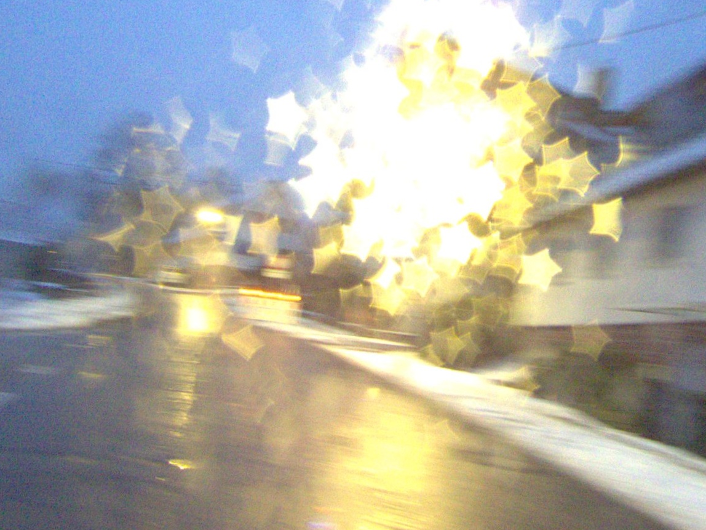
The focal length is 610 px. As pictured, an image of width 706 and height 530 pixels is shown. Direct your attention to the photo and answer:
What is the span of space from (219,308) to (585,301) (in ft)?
55.3

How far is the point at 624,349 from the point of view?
34.2 feet

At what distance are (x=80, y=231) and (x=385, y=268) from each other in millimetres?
21489

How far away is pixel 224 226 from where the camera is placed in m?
55.6

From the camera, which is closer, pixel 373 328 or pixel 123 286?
pixel 373 328

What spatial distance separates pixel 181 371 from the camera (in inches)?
403

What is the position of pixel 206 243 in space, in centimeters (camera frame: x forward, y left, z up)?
(5944, 1402, 191)

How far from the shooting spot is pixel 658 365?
10645 millimetres

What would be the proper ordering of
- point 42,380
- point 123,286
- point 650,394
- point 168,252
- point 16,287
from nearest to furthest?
point 42,380
point 650,394
point 123,286
point 16,287
point 168,252

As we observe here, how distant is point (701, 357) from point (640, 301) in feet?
5.62

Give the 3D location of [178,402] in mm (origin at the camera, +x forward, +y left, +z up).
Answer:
(7699, 2210, -1683)

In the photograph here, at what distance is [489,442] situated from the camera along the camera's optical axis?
7.63 m

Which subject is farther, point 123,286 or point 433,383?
point 123,286

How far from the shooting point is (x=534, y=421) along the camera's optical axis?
29.3 feet

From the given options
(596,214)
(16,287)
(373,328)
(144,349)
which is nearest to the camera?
(144,349)

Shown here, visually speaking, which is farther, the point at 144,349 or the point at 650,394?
the point at 144,349

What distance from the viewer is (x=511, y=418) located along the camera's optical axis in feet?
30.3

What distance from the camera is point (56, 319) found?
1467 centimetres

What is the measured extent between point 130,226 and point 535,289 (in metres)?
17.6

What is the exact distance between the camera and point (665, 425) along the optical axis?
10353 mm

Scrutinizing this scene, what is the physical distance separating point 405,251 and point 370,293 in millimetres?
2368

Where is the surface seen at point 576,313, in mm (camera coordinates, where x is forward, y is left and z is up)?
(13788, -5177, -1069)

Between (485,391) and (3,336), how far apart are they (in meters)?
10.2
